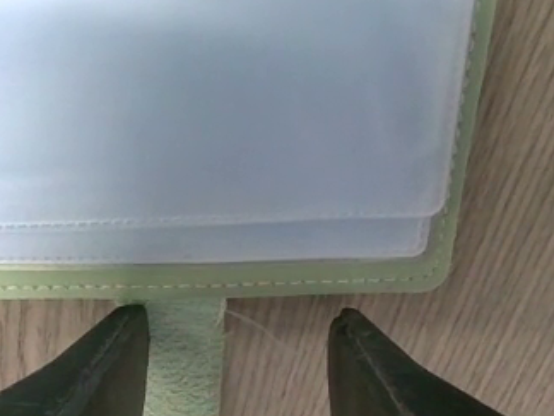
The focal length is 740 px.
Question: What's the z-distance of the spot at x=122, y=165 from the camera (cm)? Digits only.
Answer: 12.1

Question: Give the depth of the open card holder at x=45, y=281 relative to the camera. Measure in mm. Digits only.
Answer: 135

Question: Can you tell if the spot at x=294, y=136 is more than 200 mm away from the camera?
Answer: No

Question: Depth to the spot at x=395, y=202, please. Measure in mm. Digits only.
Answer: 128

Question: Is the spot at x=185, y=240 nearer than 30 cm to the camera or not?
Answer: Yes

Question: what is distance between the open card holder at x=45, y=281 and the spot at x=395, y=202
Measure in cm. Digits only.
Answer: 6.5

